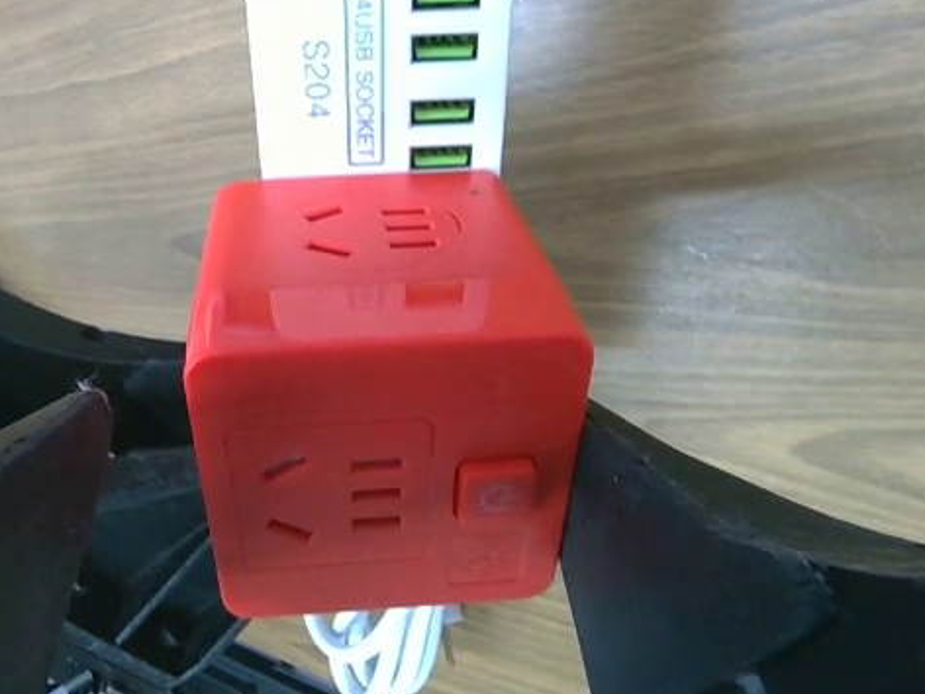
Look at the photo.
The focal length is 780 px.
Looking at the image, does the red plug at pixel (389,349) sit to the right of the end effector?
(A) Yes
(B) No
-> (A)
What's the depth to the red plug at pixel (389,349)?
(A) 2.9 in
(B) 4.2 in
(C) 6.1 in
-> (B)
